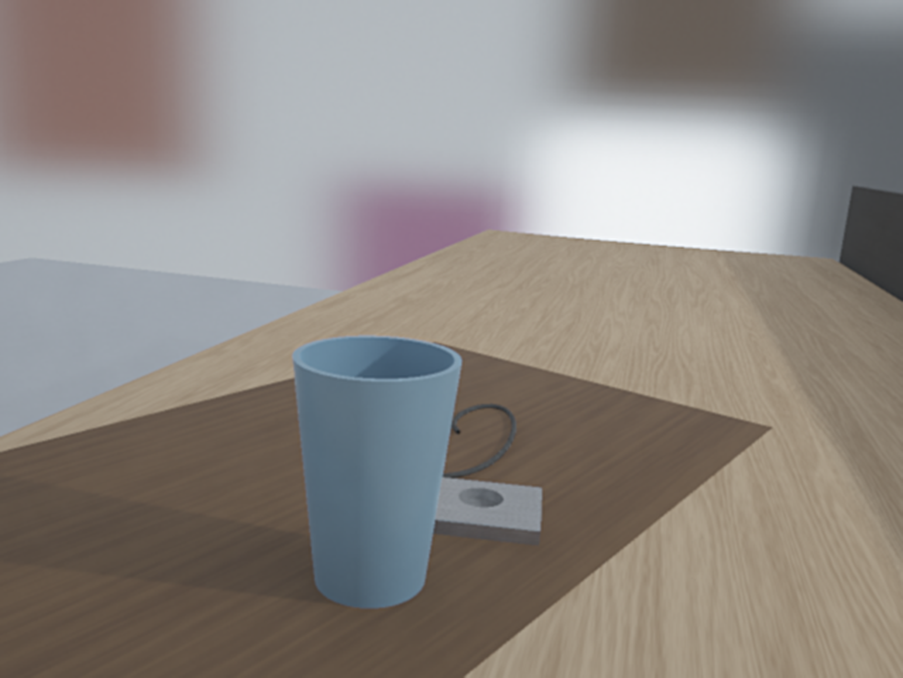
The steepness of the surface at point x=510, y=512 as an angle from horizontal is 0 degrees.
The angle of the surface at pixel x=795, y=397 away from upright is 90 degrees.
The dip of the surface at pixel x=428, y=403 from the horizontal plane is 84 degrees.
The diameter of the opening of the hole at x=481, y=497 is 0.025 meters.
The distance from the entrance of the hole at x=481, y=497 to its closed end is 0.007 meters.
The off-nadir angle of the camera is 76 degrees.
